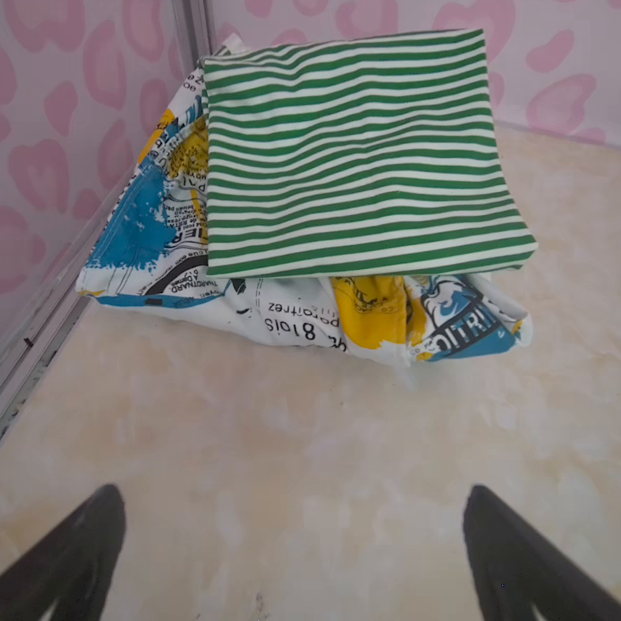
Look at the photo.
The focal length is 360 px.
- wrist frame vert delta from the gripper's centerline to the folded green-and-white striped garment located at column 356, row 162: up by 0.06 m
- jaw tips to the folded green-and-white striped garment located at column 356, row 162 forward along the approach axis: 0.19 m
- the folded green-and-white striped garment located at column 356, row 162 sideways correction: right by 0.05 m
